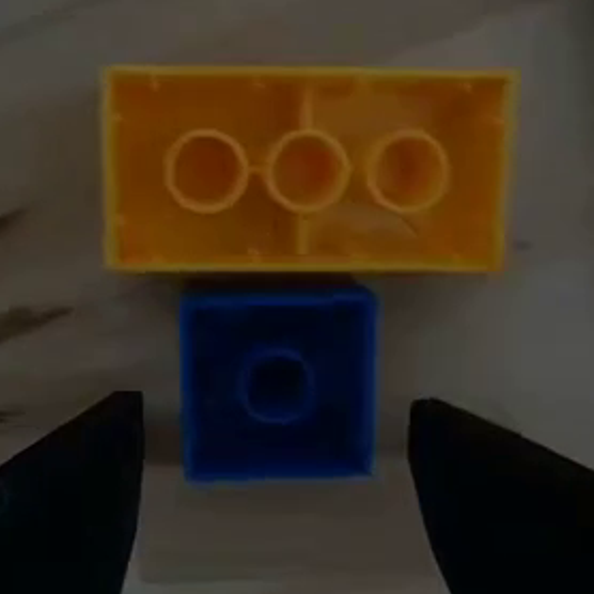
(1) Is the small blue block small enough across to fit a 57 millimetres opening?
A) Yes
B) No
Solution: A
(2) how far away is the small blue block from the camera in this shot
A) 118 millimetres
B) 187 millimetres
Solution: A
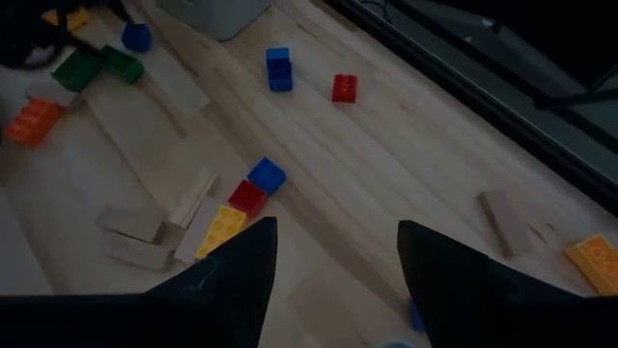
(3) Is the blue brick located at (x=266, y=175) small enough across to fit a 50 millimetres opening?
A) Yes
B) No
Solution: A
(4) how far away is the small tan wooden block located at (x=509, y=228) from the camera in this shot
A) 202 millimetres
B) 342 millimetres
Solution: B
